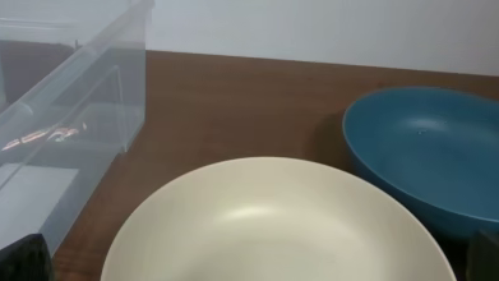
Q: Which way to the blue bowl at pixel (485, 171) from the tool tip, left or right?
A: Going by the photo, right.
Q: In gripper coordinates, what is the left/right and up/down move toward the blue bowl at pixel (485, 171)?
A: It's 22.7 cm to the right and 15.5 cm down.
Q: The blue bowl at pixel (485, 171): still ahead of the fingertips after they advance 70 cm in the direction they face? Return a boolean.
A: False
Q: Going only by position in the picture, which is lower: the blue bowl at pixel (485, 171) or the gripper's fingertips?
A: In the picture, the gripper's fingertips appear lower than the blue bowl at pixel (485, 171).
